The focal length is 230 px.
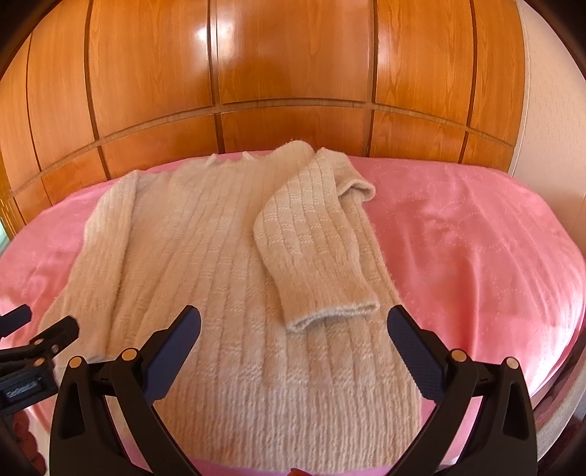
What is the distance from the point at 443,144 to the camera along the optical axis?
21.69 inches

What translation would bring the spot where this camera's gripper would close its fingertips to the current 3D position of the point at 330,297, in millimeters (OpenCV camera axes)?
(29, 4, 39)

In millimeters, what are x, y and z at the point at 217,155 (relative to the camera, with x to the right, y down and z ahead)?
(-171, -206, 484)

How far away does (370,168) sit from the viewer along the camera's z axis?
0.436 meters

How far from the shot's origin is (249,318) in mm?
173

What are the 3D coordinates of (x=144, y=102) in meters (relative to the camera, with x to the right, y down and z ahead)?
(-0.371, -0.358, 0.402)

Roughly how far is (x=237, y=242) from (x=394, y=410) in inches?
8.72

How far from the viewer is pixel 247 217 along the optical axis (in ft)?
0.945

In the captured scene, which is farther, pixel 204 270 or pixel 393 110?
pixel 393 110

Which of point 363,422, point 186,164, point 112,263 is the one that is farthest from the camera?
point 186,164

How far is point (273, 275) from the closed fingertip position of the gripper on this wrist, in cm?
7.4

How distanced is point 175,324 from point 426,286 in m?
0.226

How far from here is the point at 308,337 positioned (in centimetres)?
15.9

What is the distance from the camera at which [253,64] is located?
39.5 cm

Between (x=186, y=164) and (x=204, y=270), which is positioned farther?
(x=186, y=164)

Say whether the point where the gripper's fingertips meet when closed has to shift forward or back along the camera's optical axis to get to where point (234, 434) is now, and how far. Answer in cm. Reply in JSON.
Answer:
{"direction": "back", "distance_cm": 2.6}

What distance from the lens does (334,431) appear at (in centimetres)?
10.5

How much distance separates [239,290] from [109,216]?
0.276 metres

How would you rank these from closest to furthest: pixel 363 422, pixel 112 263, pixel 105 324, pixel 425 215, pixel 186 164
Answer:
1. pixel 363 422
2. pixel 105 324
3. pixel 112 263
4. pixel 425 215
5. pixel 186 164

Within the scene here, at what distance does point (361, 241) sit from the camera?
0.236 metres

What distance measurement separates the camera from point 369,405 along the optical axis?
0.115 meters

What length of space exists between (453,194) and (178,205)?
0.509 meters

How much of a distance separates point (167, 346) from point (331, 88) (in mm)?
580

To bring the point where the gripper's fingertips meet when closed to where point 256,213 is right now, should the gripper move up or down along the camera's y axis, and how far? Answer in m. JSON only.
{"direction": "up", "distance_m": 0.076}

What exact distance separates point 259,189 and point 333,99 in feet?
1.099

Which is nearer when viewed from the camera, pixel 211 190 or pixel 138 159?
pixel 211 190

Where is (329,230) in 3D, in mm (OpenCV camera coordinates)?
(41, -14, 238)
